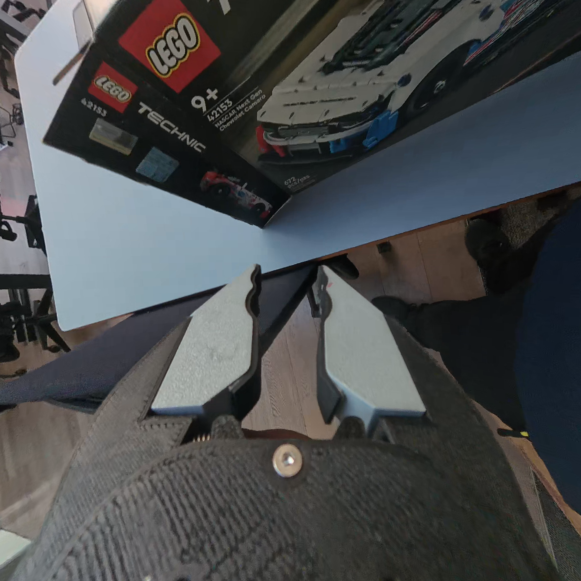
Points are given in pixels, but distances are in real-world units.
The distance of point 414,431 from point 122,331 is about 51 centimeters.
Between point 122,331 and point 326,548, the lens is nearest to point 326,548.
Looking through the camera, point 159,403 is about 6 centimeters away.
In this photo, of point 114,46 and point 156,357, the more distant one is point 114,46.
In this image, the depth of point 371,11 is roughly 15 centimeters.
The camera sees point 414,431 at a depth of 6 centimeters.
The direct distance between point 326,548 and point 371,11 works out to 25 centimeters.
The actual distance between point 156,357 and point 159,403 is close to 2 centimeters.
